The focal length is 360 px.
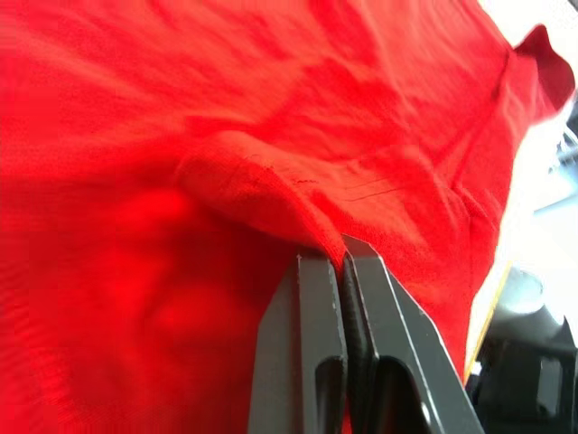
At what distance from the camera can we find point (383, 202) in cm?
13.9

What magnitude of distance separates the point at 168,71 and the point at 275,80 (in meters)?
0.047

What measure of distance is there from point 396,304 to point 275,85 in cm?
11.6

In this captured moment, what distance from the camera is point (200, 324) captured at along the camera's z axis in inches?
3.51

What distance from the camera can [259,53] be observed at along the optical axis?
0.515ft

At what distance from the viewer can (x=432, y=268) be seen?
5.17 inches

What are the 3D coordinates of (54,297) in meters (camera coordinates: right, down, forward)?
(-0.056, 0.019, 0.084)

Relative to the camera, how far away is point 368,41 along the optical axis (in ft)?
0.641

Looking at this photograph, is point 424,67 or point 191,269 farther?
point 424,67

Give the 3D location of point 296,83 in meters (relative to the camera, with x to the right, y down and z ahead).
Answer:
(0.004, -0.060, 0.160)

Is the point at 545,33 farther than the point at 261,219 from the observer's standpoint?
Yes

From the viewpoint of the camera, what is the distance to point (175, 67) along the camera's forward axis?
130 mm

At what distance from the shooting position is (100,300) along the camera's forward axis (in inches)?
3.44

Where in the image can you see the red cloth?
[270, 185]

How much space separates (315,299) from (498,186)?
15.2 centimetres

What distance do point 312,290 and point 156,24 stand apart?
0.120 metres

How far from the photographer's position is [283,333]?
6.2 centimetres

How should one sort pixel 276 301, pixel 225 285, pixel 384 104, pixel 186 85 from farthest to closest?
pixel 384 104
pixel 186 85
pixel 225 285
pixel 276 301
